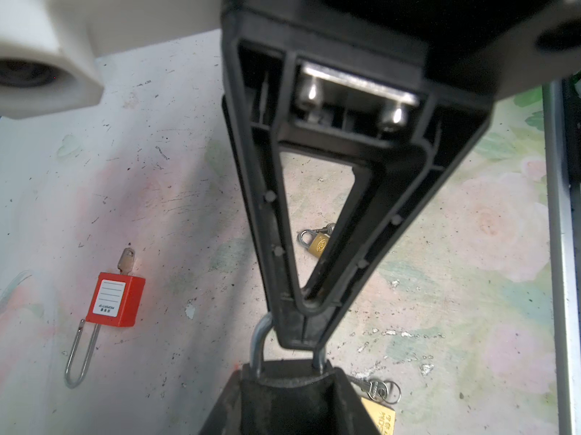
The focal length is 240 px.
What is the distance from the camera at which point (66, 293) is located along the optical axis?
0.847 feet

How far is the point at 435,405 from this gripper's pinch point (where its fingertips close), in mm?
169

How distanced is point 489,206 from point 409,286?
4.15 inches

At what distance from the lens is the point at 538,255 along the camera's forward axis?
21.3 cm

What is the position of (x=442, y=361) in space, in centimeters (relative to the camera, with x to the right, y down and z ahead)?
(12.4, 11.0, 19.3)

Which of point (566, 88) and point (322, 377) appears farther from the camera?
point (566, 88)

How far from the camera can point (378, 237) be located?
7.3cm

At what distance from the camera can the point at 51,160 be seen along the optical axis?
33.2 cm

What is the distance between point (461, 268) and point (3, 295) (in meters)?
0.488

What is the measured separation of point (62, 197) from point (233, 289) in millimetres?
259

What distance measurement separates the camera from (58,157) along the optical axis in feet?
1.089

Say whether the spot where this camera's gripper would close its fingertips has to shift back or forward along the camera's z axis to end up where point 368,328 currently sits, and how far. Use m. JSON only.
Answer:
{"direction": "forward", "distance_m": 0.118}

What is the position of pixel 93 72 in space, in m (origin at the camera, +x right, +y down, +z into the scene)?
(-0.049, -0.034, 0.063)

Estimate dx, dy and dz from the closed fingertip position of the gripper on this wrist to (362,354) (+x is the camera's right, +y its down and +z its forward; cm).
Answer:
(6.4, 5.1, 11.2)

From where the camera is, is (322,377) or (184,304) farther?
(184,304)

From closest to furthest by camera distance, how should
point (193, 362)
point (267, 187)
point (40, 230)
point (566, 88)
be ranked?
point (267, 187)
point (193, 362)
point (566, 88)
point (40, 230)

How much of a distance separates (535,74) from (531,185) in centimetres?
25.6

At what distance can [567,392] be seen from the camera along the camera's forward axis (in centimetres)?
17.6

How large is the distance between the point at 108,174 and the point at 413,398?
0.396 meters

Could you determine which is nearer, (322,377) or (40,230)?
(322,377)

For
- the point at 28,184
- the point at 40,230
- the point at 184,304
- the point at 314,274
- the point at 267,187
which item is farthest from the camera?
the point at 28,184

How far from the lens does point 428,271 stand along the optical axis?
0.718ft

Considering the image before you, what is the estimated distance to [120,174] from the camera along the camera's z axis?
0.306 meters

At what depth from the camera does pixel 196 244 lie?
10.15 inches

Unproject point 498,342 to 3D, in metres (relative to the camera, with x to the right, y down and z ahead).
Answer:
(0.168, 0.094, 0.193)

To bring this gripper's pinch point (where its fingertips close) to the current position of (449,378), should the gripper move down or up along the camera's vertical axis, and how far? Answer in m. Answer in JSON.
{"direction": "down", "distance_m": 0.062}

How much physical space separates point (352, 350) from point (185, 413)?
0.156 meters
